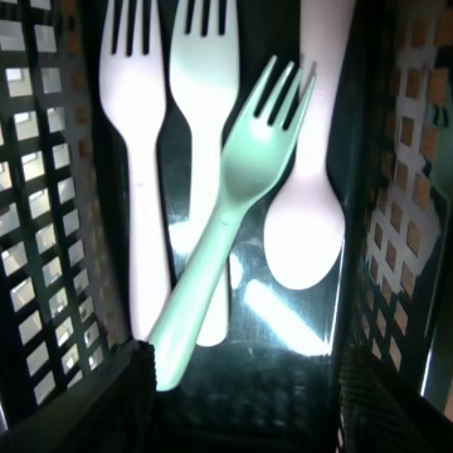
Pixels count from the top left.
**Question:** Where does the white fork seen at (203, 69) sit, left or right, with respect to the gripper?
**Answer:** left

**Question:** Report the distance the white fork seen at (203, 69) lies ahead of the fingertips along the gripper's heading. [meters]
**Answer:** 0.089 m

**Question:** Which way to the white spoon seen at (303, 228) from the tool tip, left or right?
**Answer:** right

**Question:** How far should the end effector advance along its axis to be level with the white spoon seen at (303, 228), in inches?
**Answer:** 3.3 in

